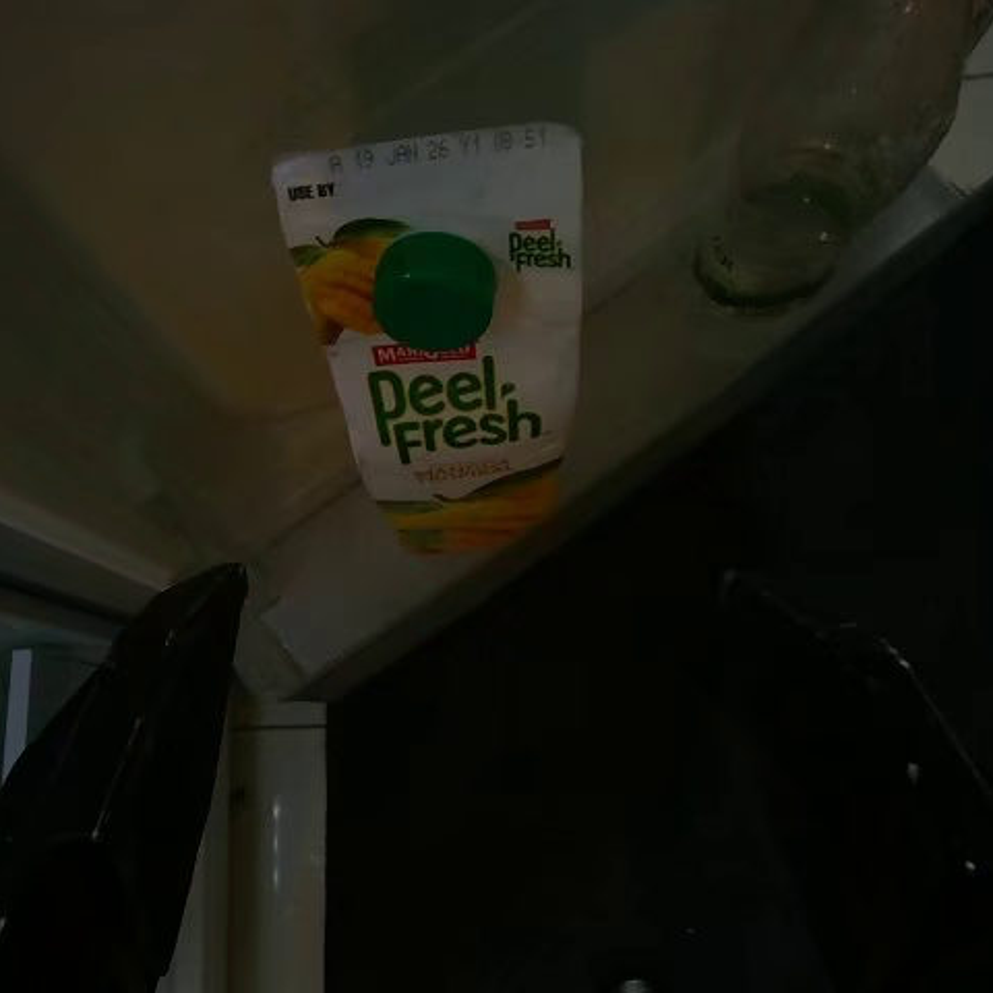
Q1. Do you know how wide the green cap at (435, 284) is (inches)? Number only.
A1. 0.8

